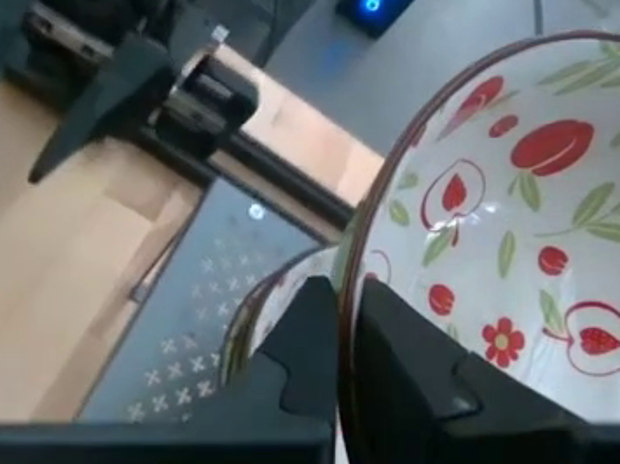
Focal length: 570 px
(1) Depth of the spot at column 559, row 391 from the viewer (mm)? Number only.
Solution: 155
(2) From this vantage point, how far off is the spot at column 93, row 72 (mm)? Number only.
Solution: 276
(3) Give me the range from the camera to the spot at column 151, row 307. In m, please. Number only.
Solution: 0.260
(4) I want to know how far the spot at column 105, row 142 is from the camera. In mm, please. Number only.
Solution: 472
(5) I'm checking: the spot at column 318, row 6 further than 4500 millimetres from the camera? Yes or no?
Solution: No
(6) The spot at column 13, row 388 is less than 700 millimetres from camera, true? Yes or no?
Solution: Yes
